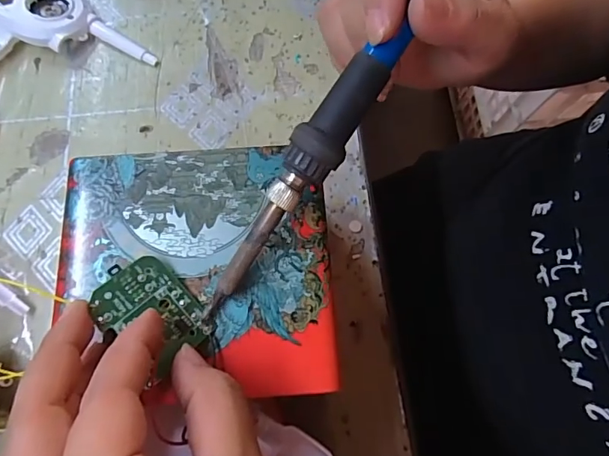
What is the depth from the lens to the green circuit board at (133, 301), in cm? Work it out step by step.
Opposite edges: (130, 263), (203, 349)
Actual size across the view ≈ 4.4 cm
Apparent size = √((203 - 130)² + (349 - 263)²) = 113 px
Focal length ≈ 460 px
Distance = focal length · actual size / apparent size = 460 · 4.4 / 113 = 17.9 cm
